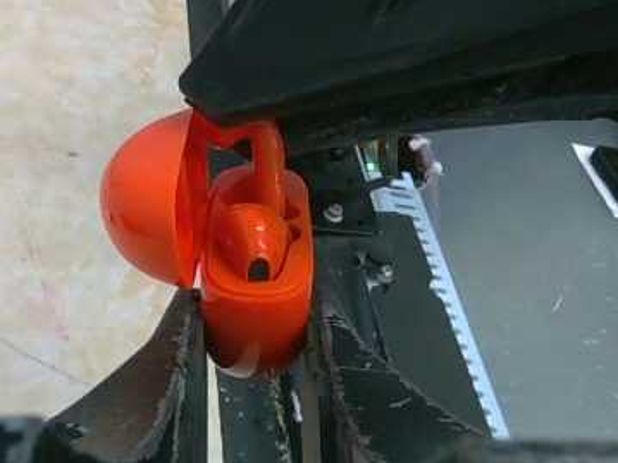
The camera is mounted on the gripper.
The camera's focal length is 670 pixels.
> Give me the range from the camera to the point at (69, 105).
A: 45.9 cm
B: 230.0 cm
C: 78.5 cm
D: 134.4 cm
A
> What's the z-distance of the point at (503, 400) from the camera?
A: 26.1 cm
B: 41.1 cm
B
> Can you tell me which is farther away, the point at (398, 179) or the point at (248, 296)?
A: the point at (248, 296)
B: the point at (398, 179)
B
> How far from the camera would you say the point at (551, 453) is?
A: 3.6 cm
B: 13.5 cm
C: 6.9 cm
A
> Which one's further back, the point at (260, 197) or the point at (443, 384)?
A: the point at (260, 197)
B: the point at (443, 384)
B
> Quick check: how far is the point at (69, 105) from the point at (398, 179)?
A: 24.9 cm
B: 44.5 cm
A
